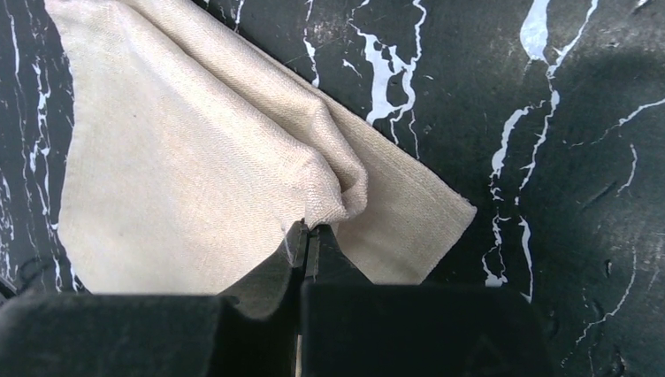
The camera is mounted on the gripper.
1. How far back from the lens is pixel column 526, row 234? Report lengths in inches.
5.6
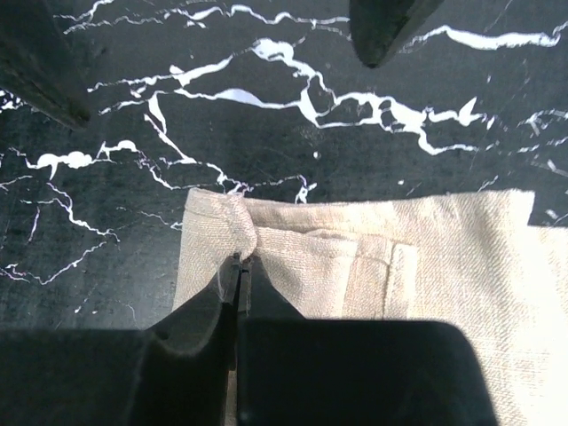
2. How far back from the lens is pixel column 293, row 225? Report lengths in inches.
6.8
